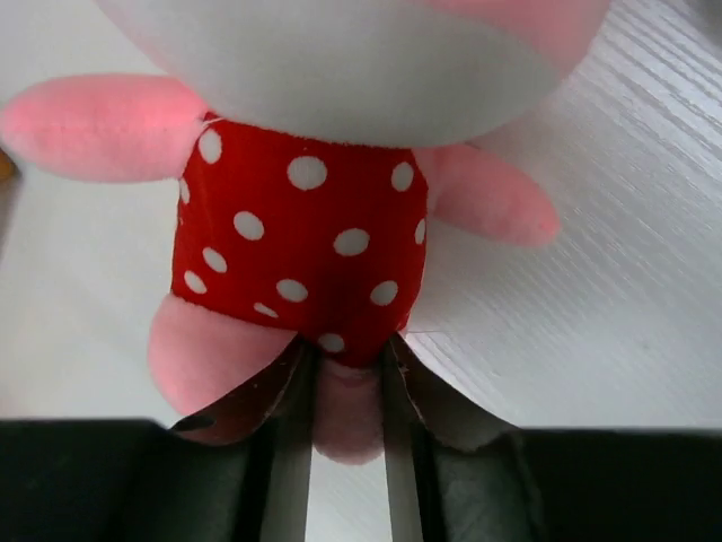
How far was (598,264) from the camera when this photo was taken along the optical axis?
0.140 meters

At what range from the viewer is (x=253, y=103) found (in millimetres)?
89

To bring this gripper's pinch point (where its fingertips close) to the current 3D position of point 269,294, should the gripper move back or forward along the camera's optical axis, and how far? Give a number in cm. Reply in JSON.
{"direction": "back", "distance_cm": 3.5}

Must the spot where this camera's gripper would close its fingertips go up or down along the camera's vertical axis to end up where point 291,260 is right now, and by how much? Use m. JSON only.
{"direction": "up", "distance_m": 0.024}

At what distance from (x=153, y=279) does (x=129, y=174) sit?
125mm

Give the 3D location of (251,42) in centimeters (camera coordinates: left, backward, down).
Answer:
(2.0, -8.1, -4.3)

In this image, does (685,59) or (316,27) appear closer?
(316,27)

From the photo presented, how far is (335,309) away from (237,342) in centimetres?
3.1

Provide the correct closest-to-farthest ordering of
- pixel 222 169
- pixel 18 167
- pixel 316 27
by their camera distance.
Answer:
pixel 316 27 < pixel 222 169 < pixel 18 167

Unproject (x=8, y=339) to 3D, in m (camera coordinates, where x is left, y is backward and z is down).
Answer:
(0.238, -0.295, 0.044)

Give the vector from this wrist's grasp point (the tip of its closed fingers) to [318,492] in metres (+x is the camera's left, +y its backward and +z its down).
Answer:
(0.018, -0.072, 0.090)

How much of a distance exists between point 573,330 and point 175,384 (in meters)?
0.129

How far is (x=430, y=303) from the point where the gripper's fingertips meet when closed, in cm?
3.6

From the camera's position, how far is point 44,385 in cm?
29.4

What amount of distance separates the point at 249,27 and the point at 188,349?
0.286ft

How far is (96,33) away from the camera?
190 mm

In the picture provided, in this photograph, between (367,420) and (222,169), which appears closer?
(222,169)

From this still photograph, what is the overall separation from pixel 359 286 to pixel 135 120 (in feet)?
0.214

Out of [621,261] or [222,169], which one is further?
[621,261]

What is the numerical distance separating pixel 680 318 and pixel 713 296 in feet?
0.035

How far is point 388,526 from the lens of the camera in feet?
0.688

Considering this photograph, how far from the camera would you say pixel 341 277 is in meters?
0.109

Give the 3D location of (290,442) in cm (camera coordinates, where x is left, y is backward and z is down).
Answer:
(1.4, -8.5, 3.2)

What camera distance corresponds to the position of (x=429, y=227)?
0.158 m

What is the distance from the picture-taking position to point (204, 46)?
0.273ft

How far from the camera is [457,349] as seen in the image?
0.551 feet

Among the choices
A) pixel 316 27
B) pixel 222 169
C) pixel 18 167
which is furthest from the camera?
pixel 18 167
